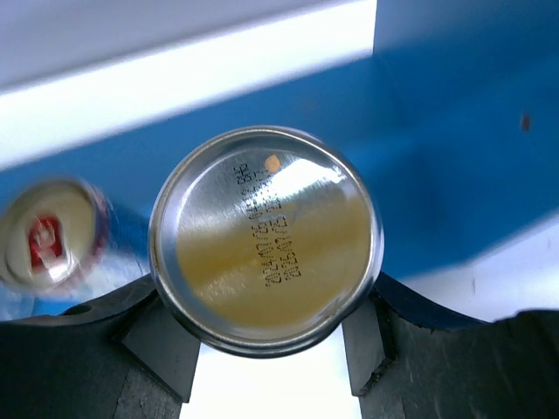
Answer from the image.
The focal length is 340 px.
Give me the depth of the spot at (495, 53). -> I'd say 14.1 cm.
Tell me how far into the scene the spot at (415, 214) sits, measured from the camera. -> It's about 25.2 cm away.
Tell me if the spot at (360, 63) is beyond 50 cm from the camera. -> no
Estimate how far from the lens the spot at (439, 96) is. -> Depth: 20.1 cm.
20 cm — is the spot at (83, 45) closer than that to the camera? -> no
